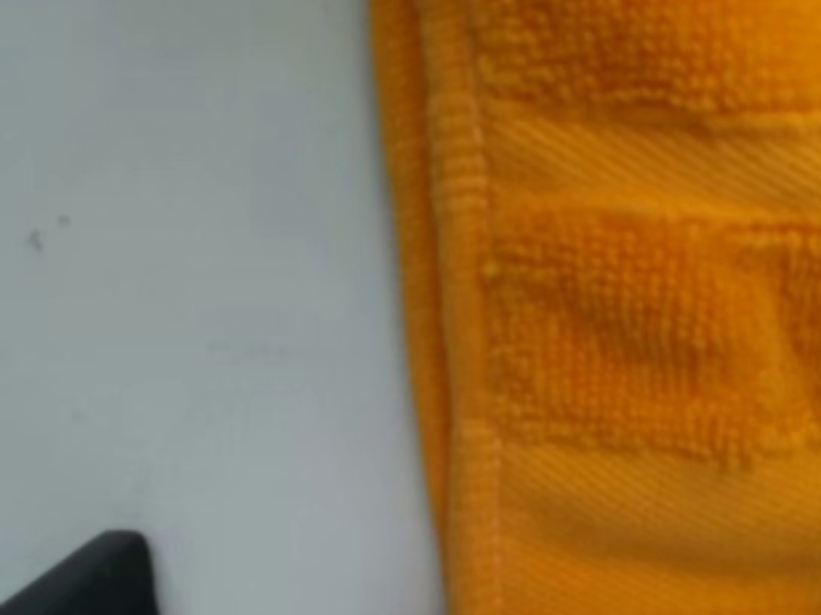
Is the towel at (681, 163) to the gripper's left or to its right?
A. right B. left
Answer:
A
